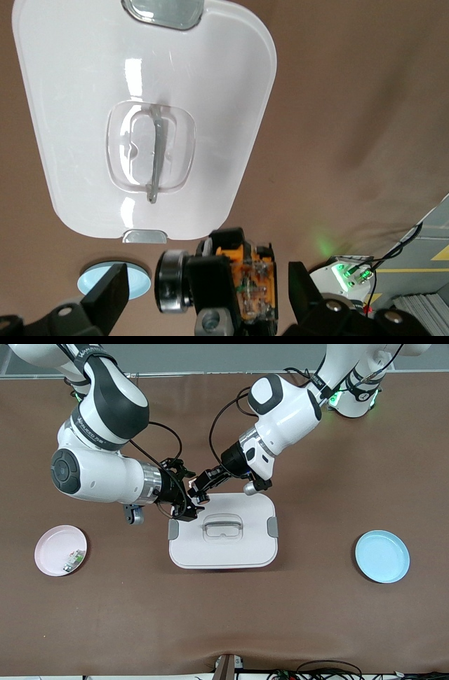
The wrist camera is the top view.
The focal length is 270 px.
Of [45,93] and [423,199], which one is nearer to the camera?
[45,93]

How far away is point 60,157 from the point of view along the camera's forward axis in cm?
29.9

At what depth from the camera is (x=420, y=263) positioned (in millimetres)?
2591

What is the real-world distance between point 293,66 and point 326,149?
195mm

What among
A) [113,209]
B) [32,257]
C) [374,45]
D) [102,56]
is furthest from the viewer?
[32,257]

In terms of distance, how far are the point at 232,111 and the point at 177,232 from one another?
206mm

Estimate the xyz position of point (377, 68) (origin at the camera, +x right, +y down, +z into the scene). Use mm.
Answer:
(255, -169, 452)

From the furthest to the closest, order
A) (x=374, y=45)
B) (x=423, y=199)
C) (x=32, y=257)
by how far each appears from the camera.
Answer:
(x=423, y=199) → (x=32, y=257) → (x=374, y=45)

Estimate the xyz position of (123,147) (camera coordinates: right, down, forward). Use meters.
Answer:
(-0.115, -0.024, 0.305)

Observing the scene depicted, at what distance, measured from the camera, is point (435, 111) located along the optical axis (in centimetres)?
52.8

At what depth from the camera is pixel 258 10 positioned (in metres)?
0.374

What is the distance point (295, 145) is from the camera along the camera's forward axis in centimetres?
53.1

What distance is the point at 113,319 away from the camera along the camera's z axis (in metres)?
0.128

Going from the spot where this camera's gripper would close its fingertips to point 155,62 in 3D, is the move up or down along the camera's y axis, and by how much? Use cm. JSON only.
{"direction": "up", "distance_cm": 15.9}

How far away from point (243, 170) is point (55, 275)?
2.051 feet

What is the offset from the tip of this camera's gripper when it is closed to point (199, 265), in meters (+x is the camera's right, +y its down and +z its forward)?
(-0.007, 0.007, 0.023)

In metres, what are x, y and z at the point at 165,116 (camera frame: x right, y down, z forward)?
(-0.064, -0.056, 0.287)

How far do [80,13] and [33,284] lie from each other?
2.458 feet

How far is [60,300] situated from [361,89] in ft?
3.030

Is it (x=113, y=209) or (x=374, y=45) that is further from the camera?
(x=374, y=45)

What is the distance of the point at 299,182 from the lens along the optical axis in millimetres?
599

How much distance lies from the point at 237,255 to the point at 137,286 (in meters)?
0.643

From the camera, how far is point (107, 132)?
289 mm

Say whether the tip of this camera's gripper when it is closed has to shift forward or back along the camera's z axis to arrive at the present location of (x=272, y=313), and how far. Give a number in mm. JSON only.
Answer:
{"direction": "forward", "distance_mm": 41}

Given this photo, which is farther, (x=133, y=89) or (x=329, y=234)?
(x=329, y=234)

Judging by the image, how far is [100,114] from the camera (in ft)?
0.903

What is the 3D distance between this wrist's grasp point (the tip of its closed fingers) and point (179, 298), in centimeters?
6.1
